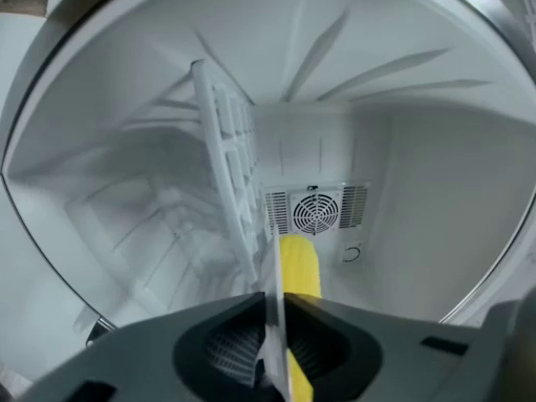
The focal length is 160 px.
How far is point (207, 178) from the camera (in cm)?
23.3
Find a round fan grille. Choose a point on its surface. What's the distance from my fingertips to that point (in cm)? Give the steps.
Where the fingertips would meet: at (290, 288), depth ≈ 11.0 cm
Round fan grille: at (316, 213), depth ≈ 26.4 cm
Forward = object depth − fingertip depth = 26.4 − 11.0 = 15.4 cm
Right of the fingertips ≈ 5.4 cm
Down from the fingertips ≈ -5.7 cm
Straight-line distance = √(forward² + right² + down²) = √(15.4² + 5.4² + (-5.7)²) = 17.3 cm
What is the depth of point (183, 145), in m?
0.201
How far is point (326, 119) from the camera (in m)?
0.194
